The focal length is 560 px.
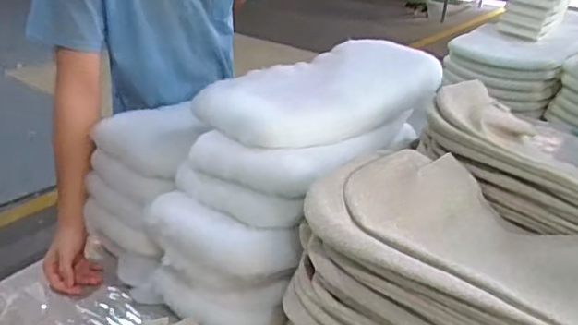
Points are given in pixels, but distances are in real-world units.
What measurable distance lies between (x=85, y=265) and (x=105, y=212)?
0.421ft

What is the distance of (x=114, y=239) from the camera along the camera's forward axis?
3.282 ft

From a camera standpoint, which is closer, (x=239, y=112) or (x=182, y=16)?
(x=239, y=112)

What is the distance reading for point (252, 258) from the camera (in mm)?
770

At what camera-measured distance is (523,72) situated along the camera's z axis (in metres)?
2.066

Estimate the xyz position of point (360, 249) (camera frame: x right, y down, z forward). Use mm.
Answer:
(83, 101, 645)

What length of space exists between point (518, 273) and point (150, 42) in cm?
75.0

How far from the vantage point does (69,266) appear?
100.6cm

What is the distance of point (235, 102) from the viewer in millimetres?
888

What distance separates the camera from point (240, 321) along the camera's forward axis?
0.865m

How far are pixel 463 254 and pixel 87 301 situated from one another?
65.6 cm

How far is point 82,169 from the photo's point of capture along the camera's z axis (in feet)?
3.380

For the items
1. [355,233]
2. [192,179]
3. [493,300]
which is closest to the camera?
[493,300]

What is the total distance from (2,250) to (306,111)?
2000 millimetres

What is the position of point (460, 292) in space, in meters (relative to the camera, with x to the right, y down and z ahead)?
(0.180, 0.136, 0.587)

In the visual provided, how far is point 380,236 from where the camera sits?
0.685 m

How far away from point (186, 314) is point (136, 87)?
0.462 meters

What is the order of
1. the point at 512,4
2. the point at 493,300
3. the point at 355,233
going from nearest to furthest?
1. the point at 493,300
2. the point at 355,233
3. the point at 512,4

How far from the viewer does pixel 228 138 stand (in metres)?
0.869

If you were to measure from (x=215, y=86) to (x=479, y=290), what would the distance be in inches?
21.72

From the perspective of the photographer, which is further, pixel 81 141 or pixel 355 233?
pixel 81 141

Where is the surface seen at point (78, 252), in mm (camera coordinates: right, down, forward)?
(-394, 168, 1042)
